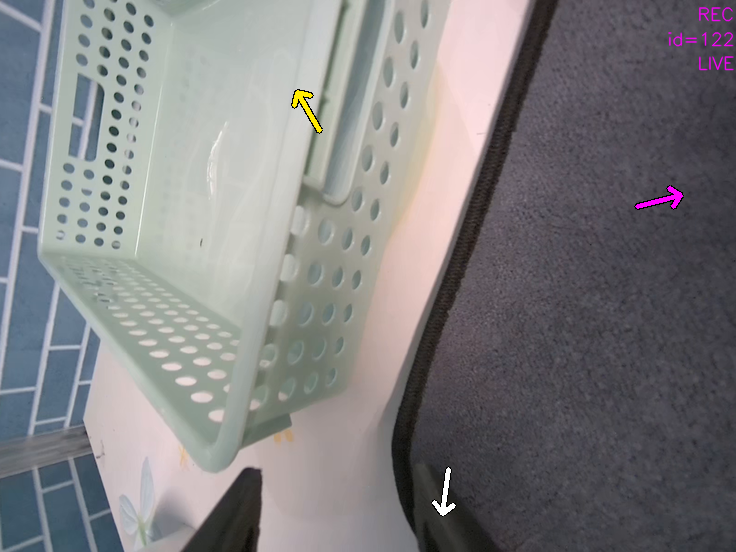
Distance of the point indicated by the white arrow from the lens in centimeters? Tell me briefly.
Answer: About 7.0 cm.
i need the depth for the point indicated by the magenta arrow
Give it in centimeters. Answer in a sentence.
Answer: Its depth is about 10.5 cm.
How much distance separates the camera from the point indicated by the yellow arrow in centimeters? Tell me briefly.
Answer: 8.4 cm.
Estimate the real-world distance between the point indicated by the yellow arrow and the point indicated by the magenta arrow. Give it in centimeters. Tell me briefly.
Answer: Somewhere around 11.9 cm.
